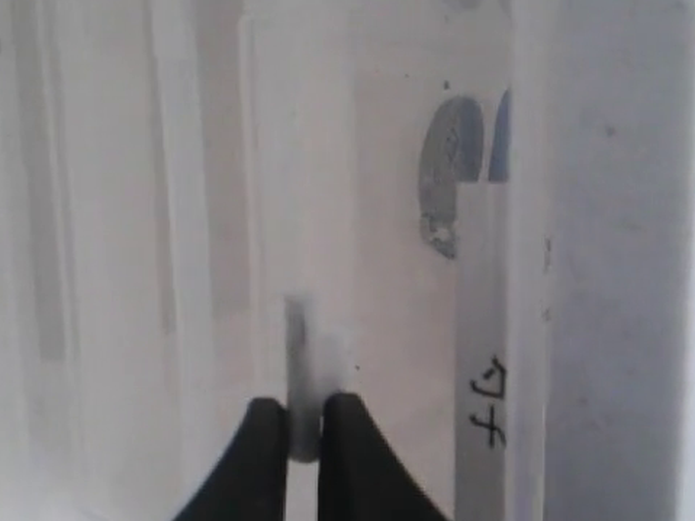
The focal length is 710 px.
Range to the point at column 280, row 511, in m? 0.081
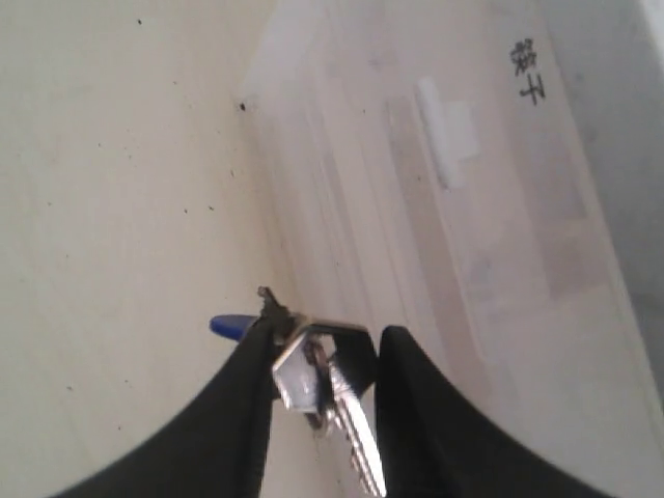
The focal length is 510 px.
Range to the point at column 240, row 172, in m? 0.290
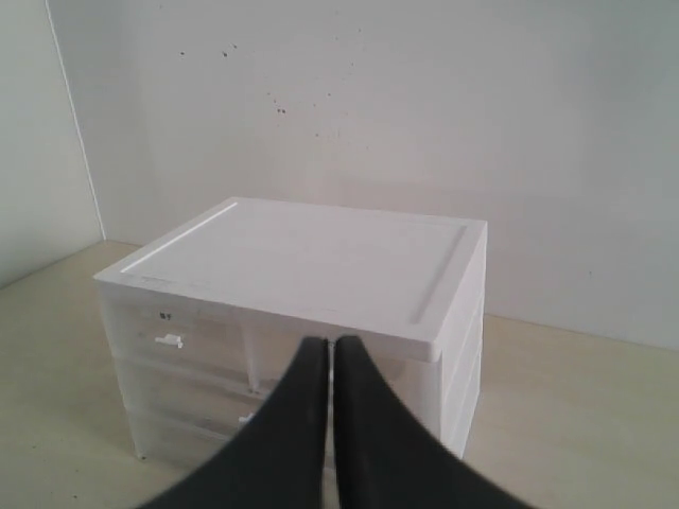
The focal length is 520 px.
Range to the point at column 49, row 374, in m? 0.749
